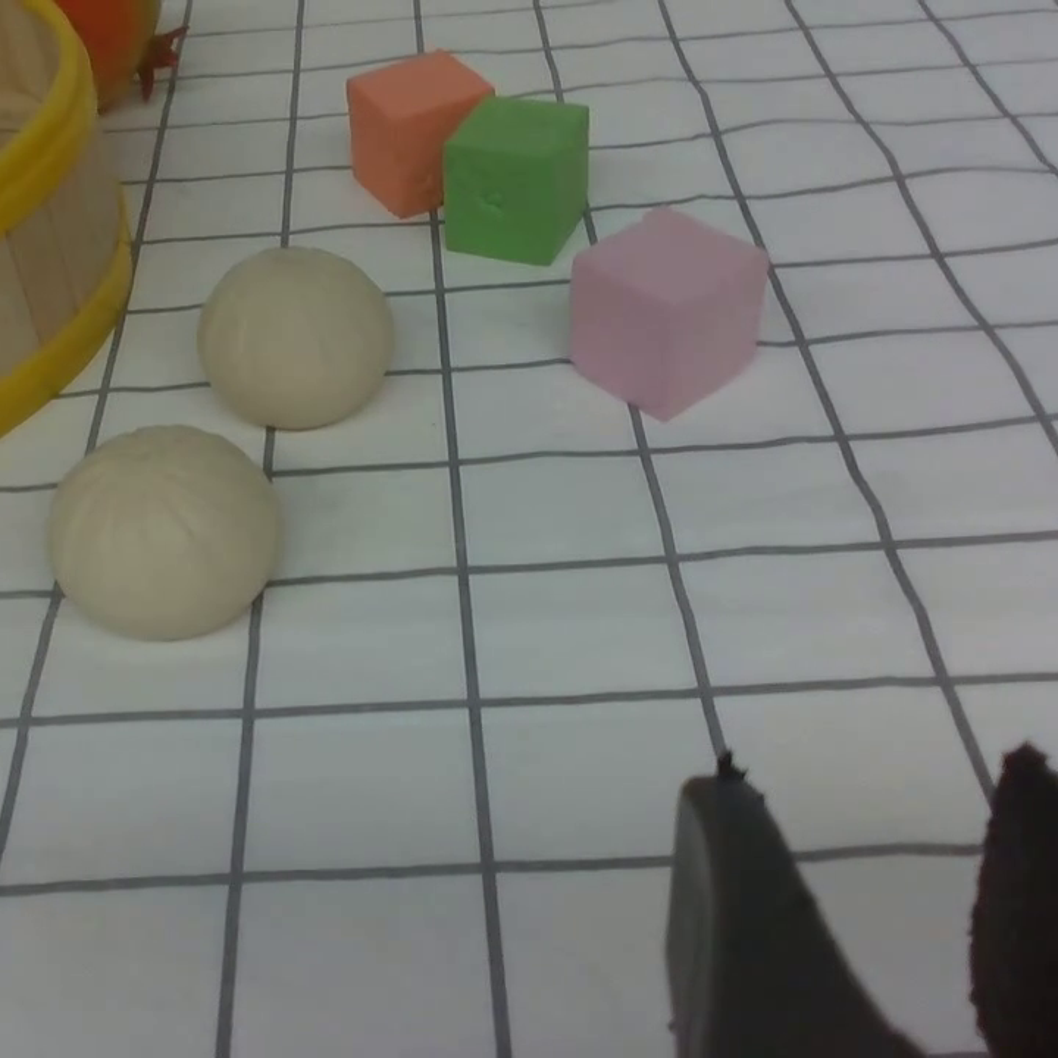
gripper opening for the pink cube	0.051 m
